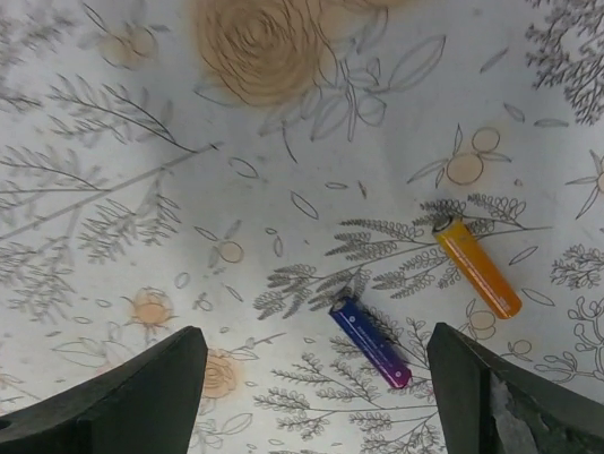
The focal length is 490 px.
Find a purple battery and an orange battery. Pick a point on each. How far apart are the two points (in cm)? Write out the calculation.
Purple battery: pixel (345, 314), depth ≈ 18.6 cm
Orange battery: pixel (459, 242), depth ≈ 16.4 cm
Difference across the image ≈ 4.5 cm
Depth difference = 18.6 − 16.4 = 2.2 cm
Straight-line distance = √(difference across the image² + depth difference²) = √(4.5² + 2.2²) = 5.0 cm
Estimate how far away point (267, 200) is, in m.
0.175
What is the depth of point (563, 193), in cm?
16.0
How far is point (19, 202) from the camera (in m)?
0.189
